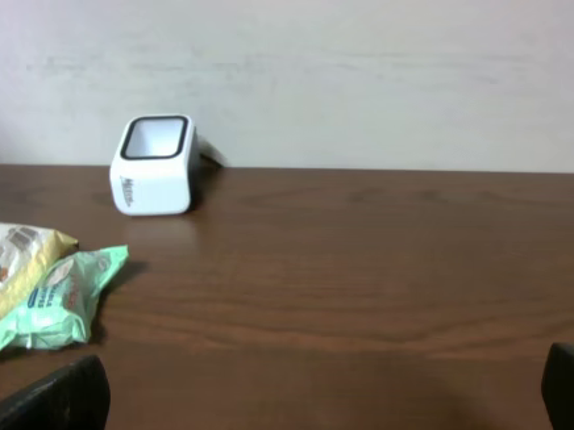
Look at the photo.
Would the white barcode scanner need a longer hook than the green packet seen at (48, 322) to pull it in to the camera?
Yes.
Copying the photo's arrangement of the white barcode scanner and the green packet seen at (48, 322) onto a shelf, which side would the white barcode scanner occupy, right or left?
Right.
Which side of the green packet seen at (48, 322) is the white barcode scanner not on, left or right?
Left.
